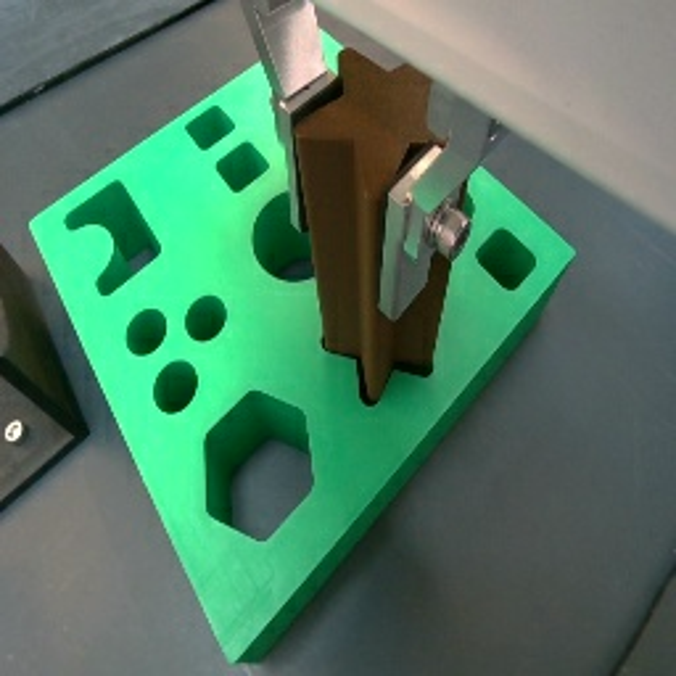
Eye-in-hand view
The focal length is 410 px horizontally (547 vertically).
For this image, determine the depth of the surface at (x=500, y=397).
=> Roughly 24.7 cm from the viewpoint.
For this image, determine the depth of the surface at (x=304, y=650).
=> Roughly 19.9 cm from the viewpoint.
For this image, determine the depth of the surface at (x=249, y=558).
=> Roughly 17.0 cm from the viewpoint.
For this image, determine the depth of the surface at (x=175, y=254).
=> Roughly 23.6 cm from the viewpoint.
